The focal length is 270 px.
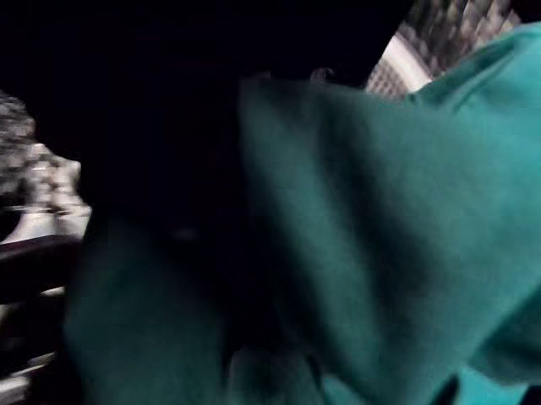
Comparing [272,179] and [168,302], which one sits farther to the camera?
[168,302]

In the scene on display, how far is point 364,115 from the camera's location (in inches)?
2.17

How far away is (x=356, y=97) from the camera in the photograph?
57mm

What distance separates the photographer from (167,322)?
8.3 cm

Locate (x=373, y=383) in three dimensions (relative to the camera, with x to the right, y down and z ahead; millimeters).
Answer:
(26, 38, 61)

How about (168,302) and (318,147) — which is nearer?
(318,147)

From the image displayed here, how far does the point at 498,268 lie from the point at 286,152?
4.8cm

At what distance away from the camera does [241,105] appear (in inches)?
2.75

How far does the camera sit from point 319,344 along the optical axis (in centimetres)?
6.5

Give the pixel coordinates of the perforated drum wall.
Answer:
(457, 25)

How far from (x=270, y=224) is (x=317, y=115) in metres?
0.028

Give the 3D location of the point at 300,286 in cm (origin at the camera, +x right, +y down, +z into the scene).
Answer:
(1.0, 1.7, 6.4)

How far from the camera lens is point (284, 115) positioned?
66mm

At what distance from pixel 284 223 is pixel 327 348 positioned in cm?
3.1

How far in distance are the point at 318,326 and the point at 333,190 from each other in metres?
0.032

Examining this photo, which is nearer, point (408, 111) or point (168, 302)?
point (408, 111)

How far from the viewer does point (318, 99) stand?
6.2 cm

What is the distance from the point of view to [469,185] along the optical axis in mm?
50
